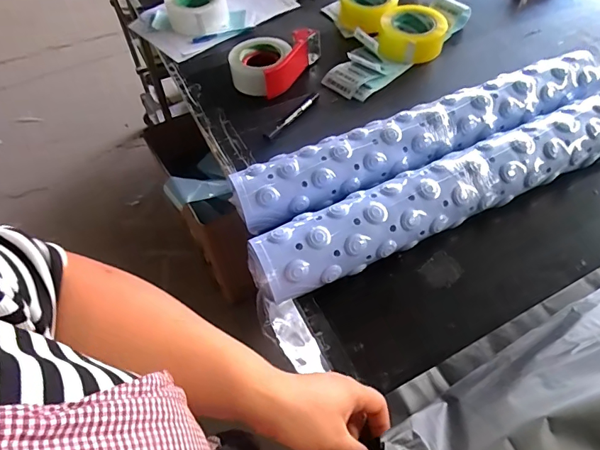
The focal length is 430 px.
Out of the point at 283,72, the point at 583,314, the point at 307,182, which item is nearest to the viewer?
the point at 583,314

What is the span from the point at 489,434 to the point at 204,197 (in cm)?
104.3

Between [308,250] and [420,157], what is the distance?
0.767ft

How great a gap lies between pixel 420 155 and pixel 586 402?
1.164ft

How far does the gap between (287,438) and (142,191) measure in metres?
1.611

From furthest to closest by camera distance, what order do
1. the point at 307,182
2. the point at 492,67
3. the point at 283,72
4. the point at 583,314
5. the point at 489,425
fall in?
the point at 492,67 > the point at 283,72 > the point at 307,182 > the point at 583,314 > the point at 489,425

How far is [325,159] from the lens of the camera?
56.1 centimetres

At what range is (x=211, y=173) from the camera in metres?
1.319

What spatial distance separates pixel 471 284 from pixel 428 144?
203 mm

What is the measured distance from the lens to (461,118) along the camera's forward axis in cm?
61.5

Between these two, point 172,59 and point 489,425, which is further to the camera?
point 172,59

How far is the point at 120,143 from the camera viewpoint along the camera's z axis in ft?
6.621

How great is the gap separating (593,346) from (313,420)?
0.274m

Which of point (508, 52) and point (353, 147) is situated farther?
point (508, 52)

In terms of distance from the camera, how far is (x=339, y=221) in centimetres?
50.3

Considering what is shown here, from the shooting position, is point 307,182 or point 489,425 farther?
point 307,182

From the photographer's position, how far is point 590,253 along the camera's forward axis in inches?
22.53

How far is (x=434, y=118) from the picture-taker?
0.600 meters

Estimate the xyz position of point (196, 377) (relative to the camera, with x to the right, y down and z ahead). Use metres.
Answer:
(-0.085, 0.125, 0.348)

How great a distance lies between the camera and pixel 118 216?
1.794m

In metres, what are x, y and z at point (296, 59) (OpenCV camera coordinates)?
(-0.007, -0.296, 0.764)

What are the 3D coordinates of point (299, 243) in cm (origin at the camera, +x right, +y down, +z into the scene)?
(0.0, 2.1, 48.5)

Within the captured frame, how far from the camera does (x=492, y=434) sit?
0.345 m
